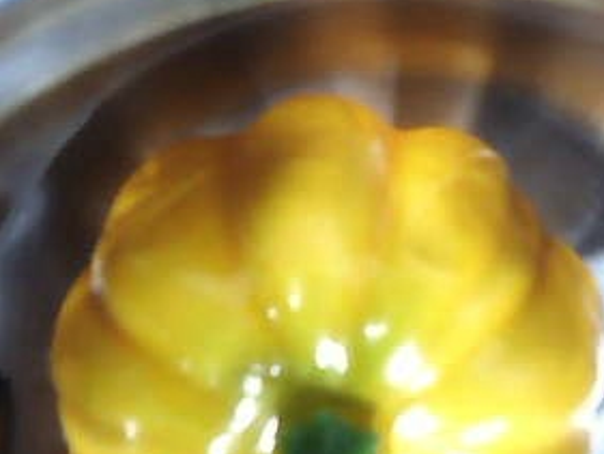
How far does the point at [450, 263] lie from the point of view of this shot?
0.116 metres
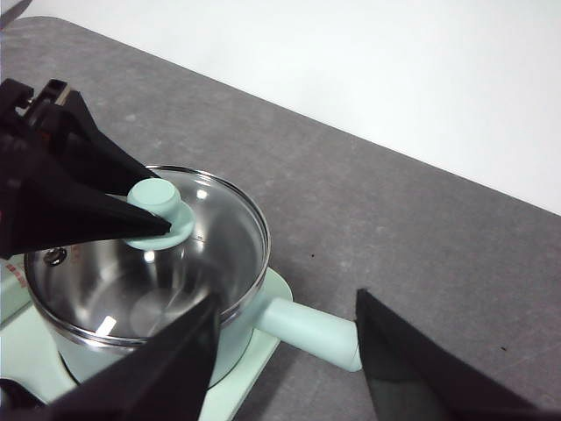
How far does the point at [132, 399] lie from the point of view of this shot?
0.070 metres
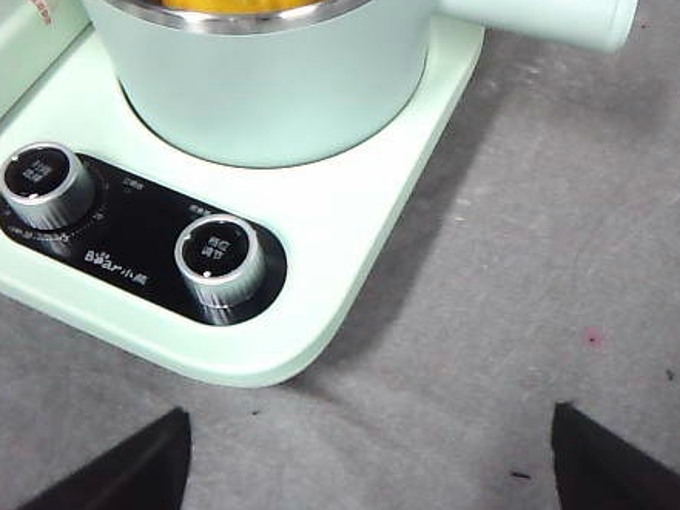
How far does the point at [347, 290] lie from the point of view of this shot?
0.288 metres
